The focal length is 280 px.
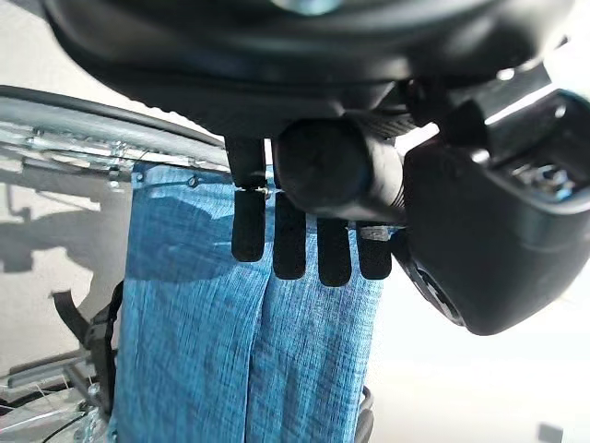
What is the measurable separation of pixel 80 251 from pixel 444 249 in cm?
83.7

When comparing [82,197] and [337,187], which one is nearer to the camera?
[337,187]

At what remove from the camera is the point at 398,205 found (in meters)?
0.09

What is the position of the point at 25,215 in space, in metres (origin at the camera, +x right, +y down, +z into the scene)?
(-0.590, -0.033, 0.569)

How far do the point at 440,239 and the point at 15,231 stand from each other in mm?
802

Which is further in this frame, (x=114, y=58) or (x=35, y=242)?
(x=35, y=242)

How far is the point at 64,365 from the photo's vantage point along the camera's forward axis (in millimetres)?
666

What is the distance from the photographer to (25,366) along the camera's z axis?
59.9cm

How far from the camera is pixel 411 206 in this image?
7.0cm

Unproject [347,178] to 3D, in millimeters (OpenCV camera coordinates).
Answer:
(10, -13, 71)

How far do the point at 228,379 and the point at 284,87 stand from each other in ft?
0.80

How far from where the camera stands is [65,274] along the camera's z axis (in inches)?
25.51

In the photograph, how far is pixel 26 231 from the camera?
22.62 inches

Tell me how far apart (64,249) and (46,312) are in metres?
0.15

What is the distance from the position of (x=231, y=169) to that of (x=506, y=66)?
0.10 metres

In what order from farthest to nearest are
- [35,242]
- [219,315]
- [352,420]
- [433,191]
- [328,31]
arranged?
1. [35,242]
2. [219,315]
3. [352,420]
4. [433,191]
5. [328,31]

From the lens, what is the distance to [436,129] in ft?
0.27

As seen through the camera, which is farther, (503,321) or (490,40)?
(503,321)

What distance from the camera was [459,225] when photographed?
0.201ft

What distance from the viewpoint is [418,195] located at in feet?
0.22

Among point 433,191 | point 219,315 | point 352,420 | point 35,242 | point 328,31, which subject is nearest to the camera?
point 328,31

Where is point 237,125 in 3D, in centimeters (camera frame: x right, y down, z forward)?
(-1.8, -2.7, 7.1)

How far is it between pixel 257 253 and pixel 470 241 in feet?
0.32
